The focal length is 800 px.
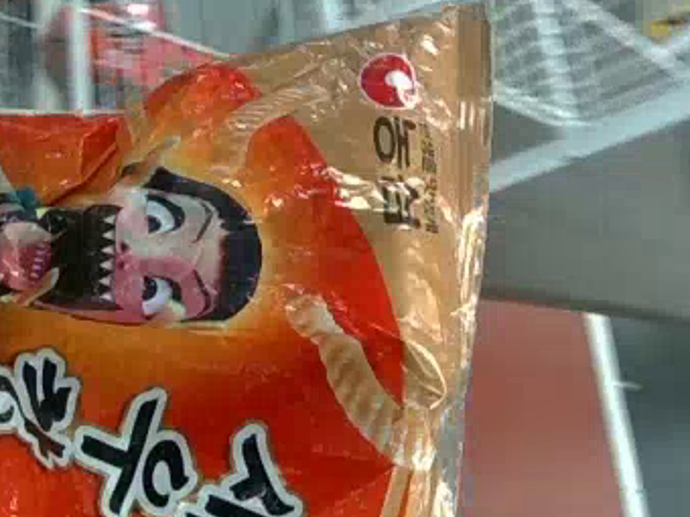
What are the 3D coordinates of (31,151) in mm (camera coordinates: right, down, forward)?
(-73, -25, 181)

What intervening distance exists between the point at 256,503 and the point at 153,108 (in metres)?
0.087

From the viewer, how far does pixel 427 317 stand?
0.158 m

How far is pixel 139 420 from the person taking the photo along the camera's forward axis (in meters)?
0.167

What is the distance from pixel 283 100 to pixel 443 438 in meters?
0.077

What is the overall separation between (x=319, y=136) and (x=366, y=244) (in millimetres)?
25

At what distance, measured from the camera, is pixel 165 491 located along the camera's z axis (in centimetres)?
16.6

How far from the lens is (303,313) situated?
0.157 m

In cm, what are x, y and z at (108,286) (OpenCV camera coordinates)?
(-4.6, 0.6, 15.2)

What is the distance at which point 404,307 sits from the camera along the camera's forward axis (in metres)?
0.157

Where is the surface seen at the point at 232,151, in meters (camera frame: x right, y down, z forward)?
(-0.023, -0.022, 0.163)

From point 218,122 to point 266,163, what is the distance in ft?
0.047

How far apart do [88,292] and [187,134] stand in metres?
0.039

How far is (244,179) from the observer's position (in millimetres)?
161

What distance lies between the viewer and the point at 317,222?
15.9cm

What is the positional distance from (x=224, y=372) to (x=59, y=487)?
0.050m

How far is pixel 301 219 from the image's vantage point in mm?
159

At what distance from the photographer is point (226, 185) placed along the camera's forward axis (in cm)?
16.0
